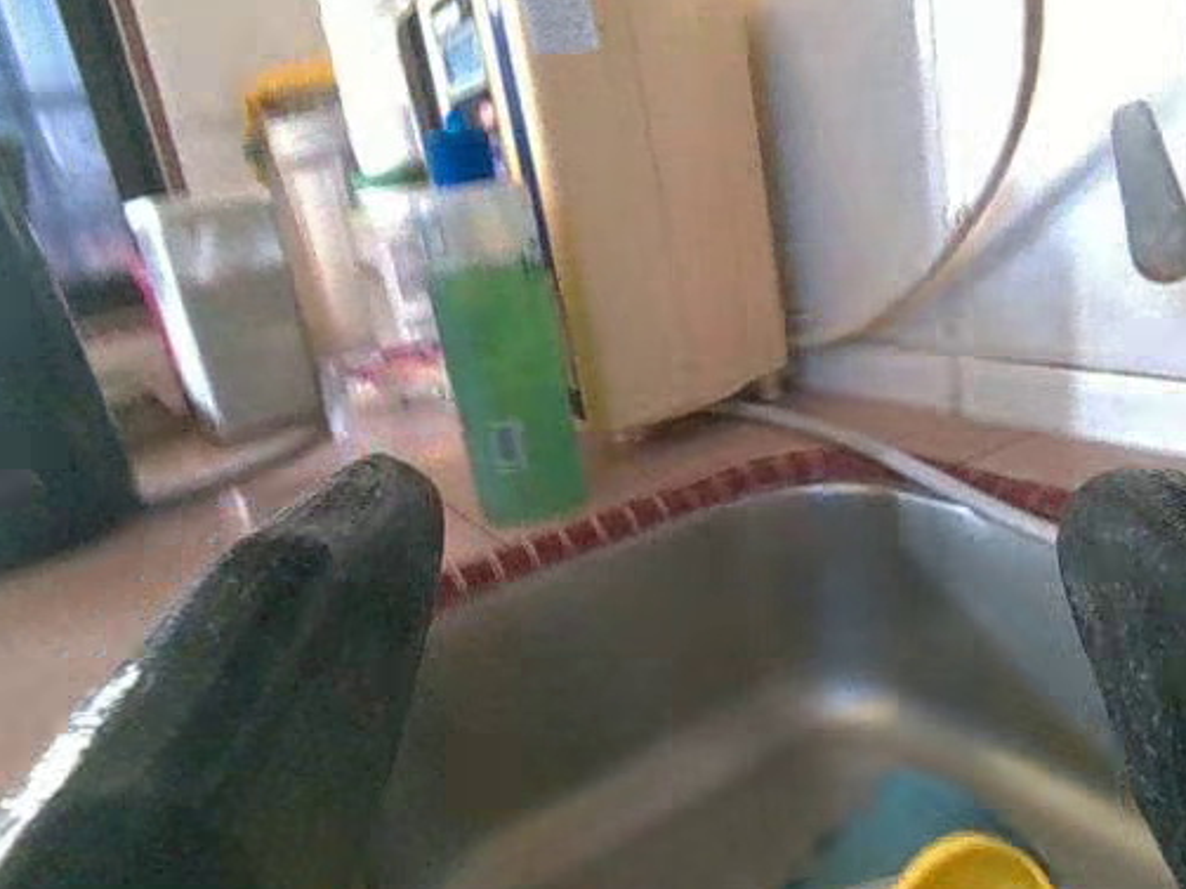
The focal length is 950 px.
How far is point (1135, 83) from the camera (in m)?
0.414
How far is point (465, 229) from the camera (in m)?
0.453
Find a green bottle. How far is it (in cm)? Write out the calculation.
Location: (491, 286)
Edges: (455, 129), (544, 517)
Apparent size = √((544 - 455)² + (517 - 129)²) = 398 px
Real size ≈ 19.7 cm
Depth = focal length · real size / apparent size = 950 · 19.7 / 398 = 47.0 cm
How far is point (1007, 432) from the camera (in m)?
0.513
